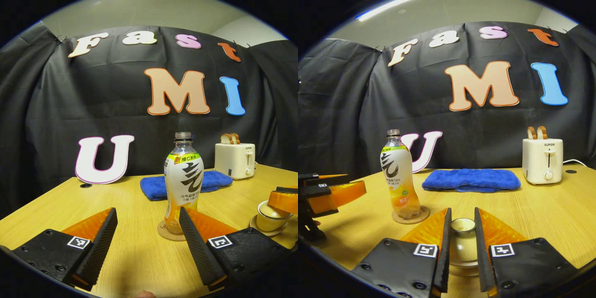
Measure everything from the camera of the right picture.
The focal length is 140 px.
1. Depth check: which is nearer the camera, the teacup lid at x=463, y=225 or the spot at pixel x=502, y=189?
That's the teacup lid at x=463, y=225.
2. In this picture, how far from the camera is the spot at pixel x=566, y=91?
That's 41.3 cm.
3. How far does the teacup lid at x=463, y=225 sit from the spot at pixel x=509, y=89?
approx 67.9 cm
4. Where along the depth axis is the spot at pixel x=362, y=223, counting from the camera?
Estimated at 21.5 cm.
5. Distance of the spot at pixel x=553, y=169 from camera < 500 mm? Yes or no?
Yes.
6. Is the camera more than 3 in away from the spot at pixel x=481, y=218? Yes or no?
Yes.
